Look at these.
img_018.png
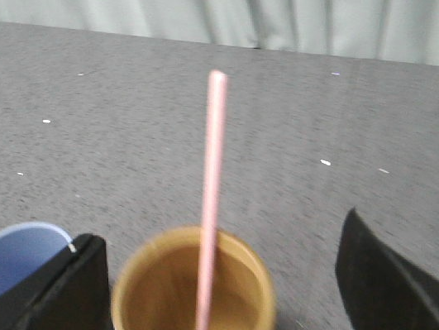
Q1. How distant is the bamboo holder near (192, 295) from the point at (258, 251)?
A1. Approximately 12.2 centimetres

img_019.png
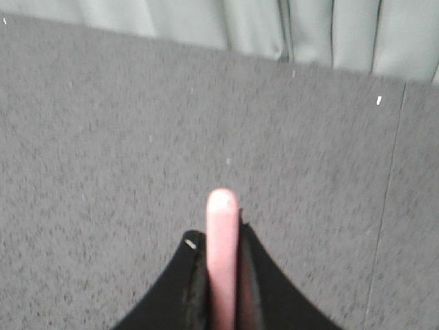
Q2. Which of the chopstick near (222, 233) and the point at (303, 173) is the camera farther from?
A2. The point at (303, 173)

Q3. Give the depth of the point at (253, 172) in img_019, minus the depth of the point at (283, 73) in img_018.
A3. -17.9 centimetres

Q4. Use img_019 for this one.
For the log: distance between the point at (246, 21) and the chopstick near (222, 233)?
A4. Approximately 49.4 centimetres

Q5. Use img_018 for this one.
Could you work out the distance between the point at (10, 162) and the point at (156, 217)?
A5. Approximately 21.7 centimetres

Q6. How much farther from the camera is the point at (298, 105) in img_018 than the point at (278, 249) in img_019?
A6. 18.2 centimetres

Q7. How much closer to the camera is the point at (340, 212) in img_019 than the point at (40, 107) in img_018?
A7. 20.6 centimetres

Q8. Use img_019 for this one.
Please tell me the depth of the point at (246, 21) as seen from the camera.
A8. Approximately 54.2 centimetres

